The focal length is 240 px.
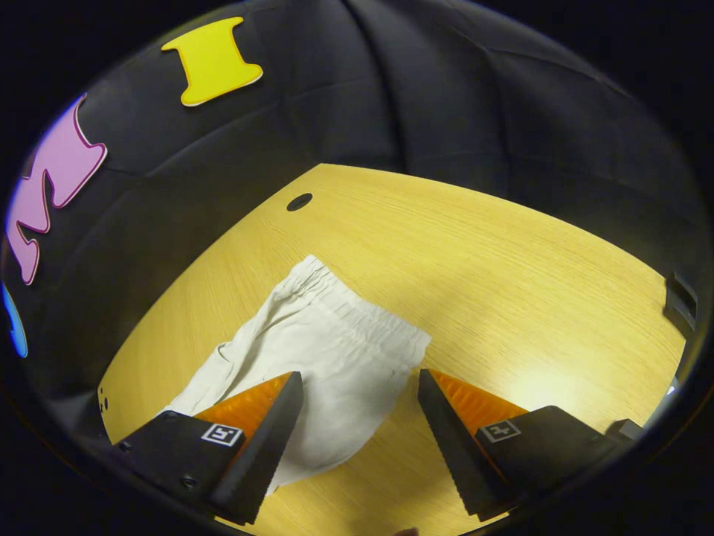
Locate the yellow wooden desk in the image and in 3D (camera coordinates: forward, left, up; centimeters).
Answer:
[506,254], at (19.2, -14.0, 1.6)

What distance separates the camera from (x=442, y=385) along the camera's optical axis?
11.2 cm

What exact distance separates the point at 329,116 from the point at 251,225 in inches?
13.45

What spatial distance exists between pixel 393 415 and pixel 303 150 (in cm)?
56.2

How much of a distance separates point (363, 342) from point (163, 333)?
15.13 inches

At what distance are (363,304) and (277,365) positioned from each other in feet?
0.332

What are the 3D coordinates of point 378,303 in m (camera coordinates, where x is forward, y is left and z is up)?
(0.209, -0.020, -0.036)

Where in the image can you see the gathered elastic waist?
(358, 309)

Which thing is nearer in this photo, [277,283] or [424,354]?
[424,354]

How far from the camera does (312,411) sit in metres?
0.147

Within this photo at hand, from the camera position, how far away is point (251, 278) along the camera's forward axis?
1.002ft

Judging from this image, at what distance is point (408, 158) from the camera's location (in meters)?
0.527

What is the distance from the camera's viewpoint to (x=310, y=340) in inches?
7.84

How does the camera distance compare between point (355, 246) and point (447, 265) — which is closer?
point (447, 265)

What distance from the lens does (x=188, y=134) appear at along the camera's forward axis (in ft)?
0.895

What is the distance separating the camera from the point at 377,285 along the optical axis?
0.731 ft

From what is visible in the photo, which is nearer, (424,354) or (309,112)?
(424,354)

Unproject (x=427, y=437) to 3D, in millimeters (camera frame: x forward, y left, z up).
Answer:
(116, -49, -129)

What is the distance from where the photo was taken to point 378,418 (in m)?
0.137
